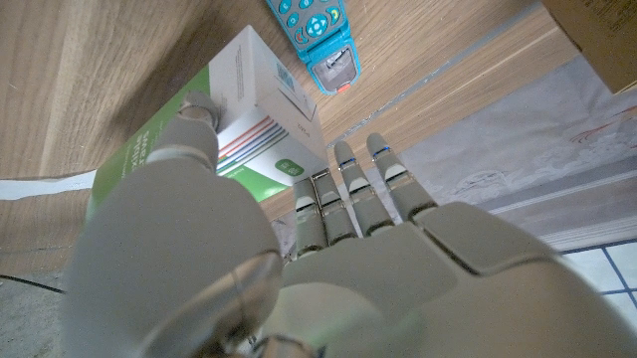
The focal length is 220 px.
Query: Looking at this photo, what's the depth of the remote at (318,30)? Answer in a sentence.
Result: It's about 19.2 centimetres away.
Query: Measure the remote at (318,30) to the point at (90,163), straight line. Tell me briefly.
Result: ~32.2 centimetres
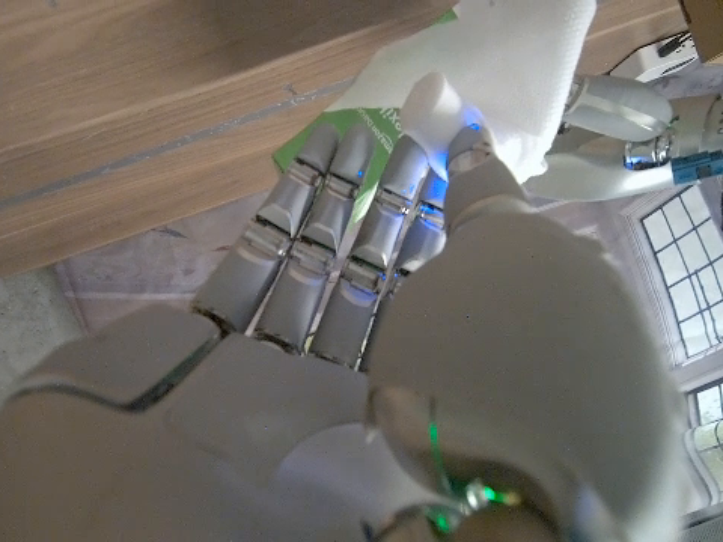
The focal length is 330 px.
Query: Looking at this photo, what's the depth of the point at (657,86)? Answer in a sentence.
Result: It's about 76.5 centimetres away.
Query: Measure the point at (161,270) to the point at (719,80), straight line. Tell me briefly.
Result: ~122.2 centimetres
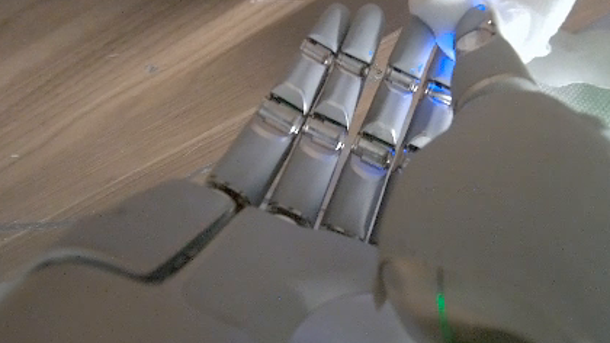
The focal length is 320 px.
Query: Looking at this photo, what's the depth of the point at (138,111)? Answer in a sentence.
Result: It's about 28.5 centimetres away.
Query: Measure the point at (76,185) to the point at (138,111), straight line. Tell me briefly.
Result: ~14.1 centimetres
